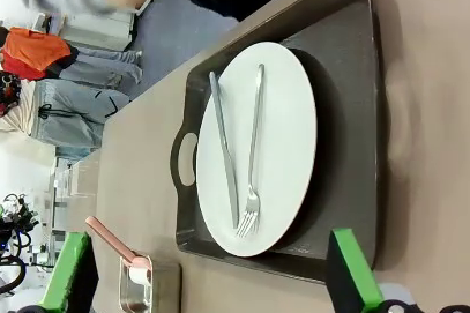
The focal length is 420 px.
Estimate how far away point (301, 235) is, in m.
0.428
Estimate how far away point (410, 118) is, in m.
0.331
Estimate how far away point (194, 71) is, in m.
0.670
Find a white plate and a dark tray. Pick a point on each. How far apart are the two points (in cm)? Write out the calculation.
White plate: pixel (285, 140), depth ≈ 45.1 cm
Dark tray: pixel (335, 43), depth ≈ 42.6 cm
Offset in the image plane ≈ 11.5 cm
Depth offset = 45.1 - 42.6 = 2.5 cm
Distance = sqrt(offset in the image plane^2 + depth offset^2) = sqrt(11.5^2 + 2.5^2) = 11.8 cm
